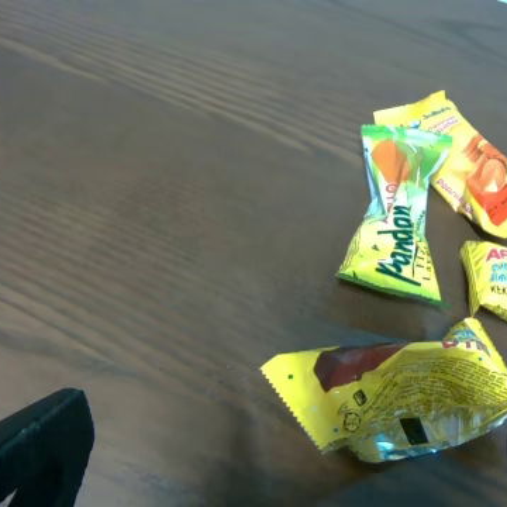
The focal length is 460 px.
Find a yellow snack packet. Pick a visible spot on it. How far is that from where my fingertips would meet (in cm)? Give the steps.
Where the fingertips would meet: at (293, 415), depth ~ 9.5 cm
Yellow snack packet: at (396, 400), depth ~ 18.1 cm
Forward = object depth - fingertip depth = 18.1 - 9.5 = 8.6 cm
Right of the fingertips ~ 4.0 cm
Down from the fingertips ~ 2.5 cm
Distance = sqrt(forward**2 + right**2 + down**2) = sqrt(8.6**2 + 4.0**2 + 2.5**2) = 9.8 cm
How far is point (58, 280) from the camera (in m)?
0.23
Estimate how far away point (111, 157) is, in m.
0.29
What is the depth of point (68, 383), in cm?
20.1
